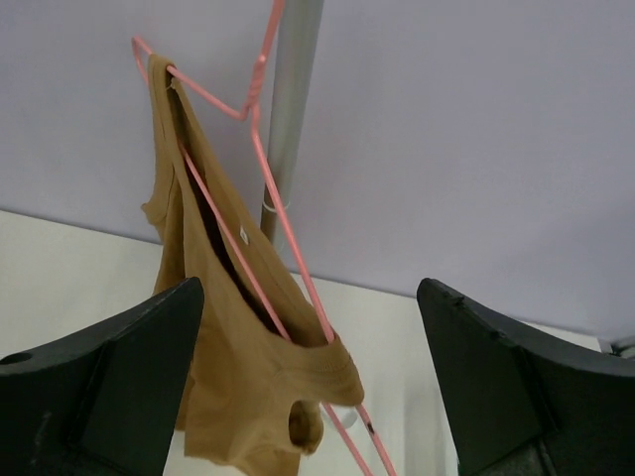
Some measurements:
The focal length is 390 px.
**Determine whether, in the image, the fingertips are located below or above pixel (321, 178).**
below

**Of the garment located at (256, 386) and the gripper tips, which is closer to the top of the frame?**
the gripper tips

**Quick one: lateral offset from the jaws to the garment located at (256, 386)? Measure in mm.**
left by 53

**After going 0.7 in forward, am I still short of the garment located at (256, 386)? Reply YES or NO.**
YES

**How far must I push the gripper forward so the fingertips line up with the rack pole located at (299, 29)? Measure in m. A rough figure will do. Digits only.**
0.11

